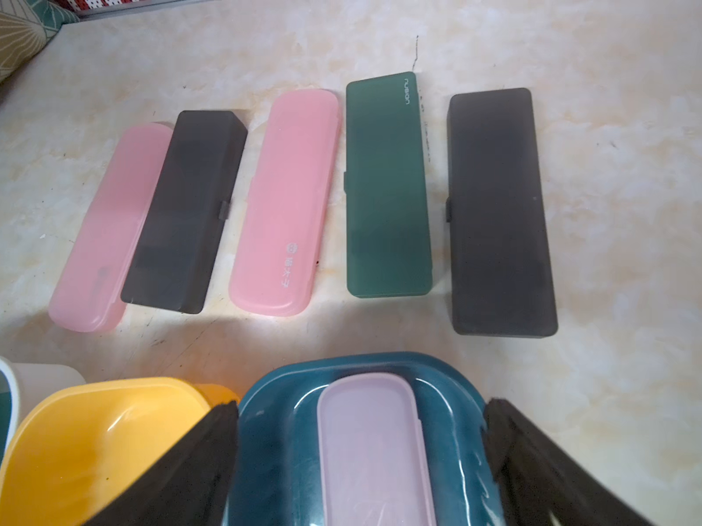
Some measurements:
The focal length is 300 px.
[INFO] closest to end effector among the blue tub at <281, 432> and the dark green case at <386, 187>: The blue tub.
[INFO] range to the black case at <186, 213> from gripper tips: 29 cm.
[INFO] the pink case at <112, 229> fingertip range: 36 cm.
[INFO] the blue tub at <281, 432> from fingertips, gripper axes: Left by 7 cm, down by 13 cm, forward by 9 cm.
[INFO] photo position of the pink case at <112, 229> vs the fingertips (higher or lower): Higher.
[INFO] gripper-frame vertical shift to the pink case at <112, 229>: Down by 3 cm.
